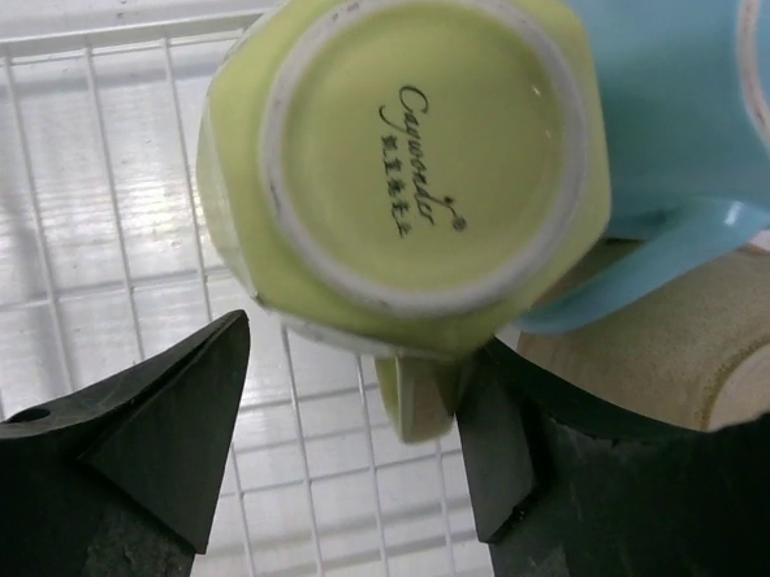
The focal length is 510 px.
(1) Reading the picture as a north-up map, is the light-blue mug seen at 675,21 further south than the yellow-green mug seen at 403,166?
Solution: No.
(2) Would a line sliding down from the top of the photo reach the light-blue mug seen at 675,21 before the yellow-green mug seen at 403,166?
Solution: Yes.
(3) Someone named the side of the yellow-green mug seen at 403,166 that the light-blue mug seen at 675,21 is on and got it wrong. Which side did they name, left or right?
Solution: Left.
